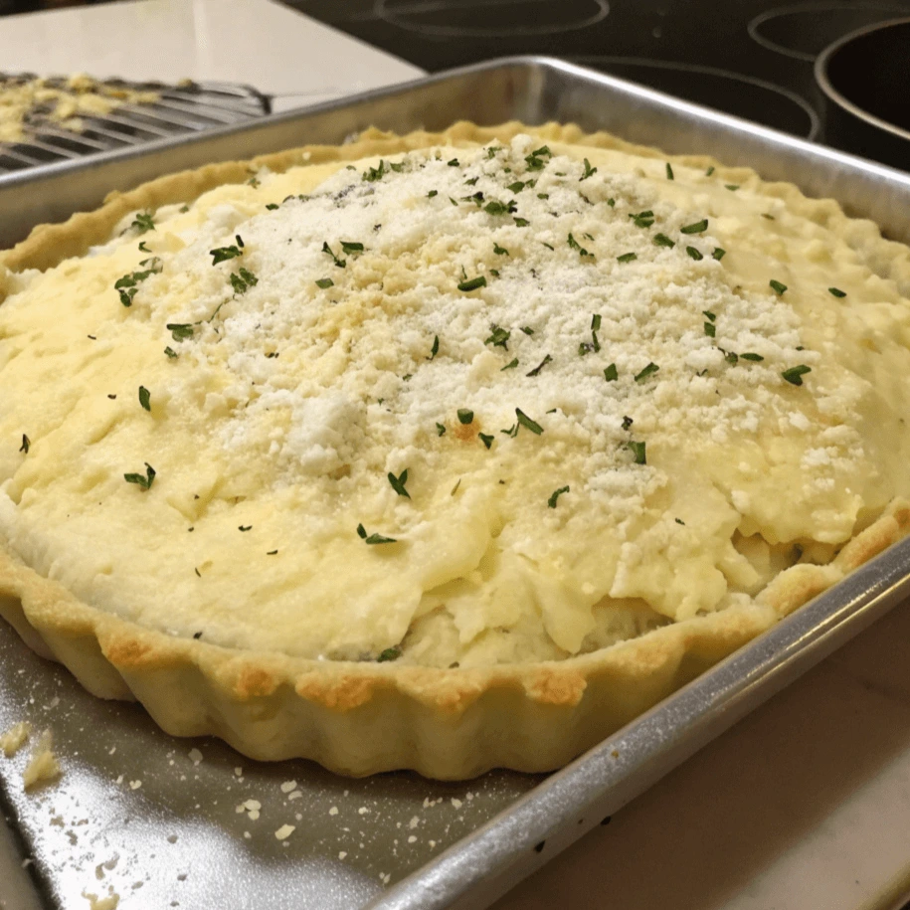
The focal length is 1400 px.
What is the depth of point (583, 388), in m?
0.507
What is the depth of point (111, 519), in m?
0.490
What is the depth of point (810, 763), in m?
0.475
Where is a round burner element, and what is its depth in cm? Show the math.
Location: (716, 91)
Opposite edges: (569, 57), (818, 118)
Apparent size = sqrt((818 - 569)**2 + (118 - 57)**2) = 256 px
Actual size ~ 15.4 cm
Depth = focal length * actual size / apparent size = 1400 * 15.4 / 256 = 84.2 cm
